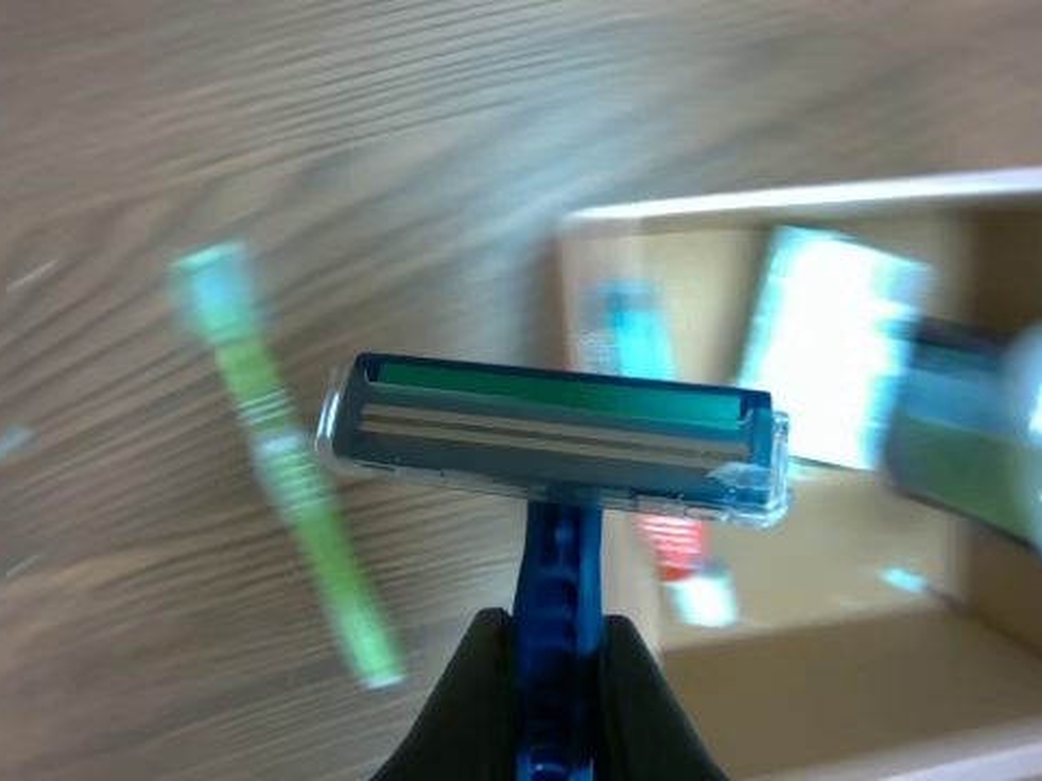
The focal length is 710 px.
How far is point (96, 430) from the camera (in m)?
0.260
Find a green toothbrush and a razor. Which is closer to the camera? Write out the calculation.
Green toothbrush: at (211, 289), depth ≈ 26.0 cm
Razor: at (585, 443), depth ≈ 8.2 cm
Compare the depths: 8.2 < 26.0
Answer: razor
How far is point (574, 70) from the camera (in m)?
0.270
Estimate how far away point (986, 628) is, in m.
0.311
